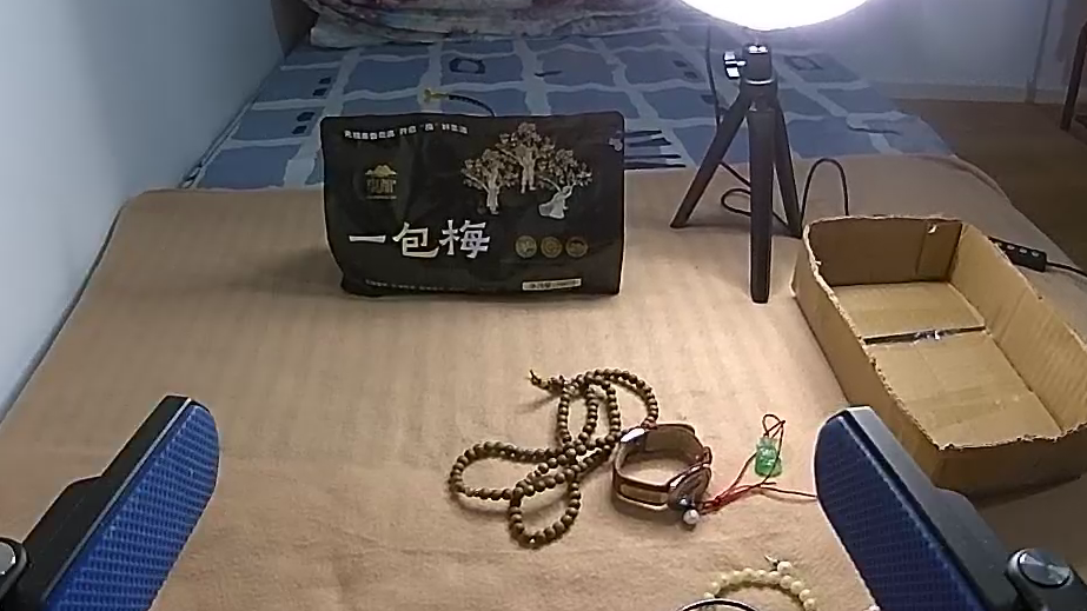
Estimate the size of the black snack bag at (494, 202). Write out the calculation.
Actual size ≈ 23.4 cm
Endpoints: (324, 204), (623, 202)
Size in pixels = √((623 - 324)² + (204 - 202)²) = 299 px
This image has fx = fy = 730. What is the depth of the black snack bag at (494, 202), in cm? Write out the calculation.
Depth = focal length · actual size / size in pixels = 730 · 23.4 / 299 = 57.1 cm
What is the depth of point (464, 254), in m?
0.571
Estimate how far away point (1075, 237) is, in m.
1.205
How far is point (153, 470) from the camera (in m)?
0.088
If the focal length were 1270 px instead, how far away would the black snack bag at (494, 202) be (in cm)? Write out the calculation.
Depth = focal length · actual size / size in pixels = 1270 · 23.4 / 299 = 99.4 cm
